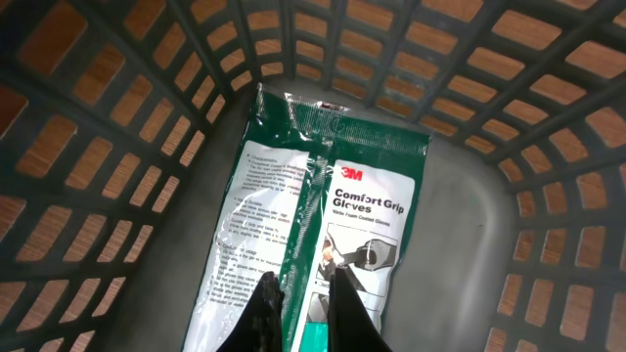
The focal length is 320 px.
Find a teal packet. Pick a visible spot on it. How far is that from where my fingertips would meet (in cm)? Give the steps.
Where the fingertips would meet: at (310, 288), depth: about 9.5 cm
Teal packet: at (323, 194), depth: about 22.9 cm
Forward = object depth - fingertip depth = 22.9 - 9.5 = 13.4 cm
Right of the fingertips: about 0.8 cm
Down from the fingertips: about -2.1 cm
Distance = sqrt(forward^2 + right^2 + down^2) = sqrt(13.4^2 + 0.8^2 + (-2.1)^2) = 13.6 cm
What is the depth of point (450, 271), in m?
0.224
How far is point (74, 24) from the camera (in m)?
0.121
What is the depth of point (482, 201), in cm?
23.0
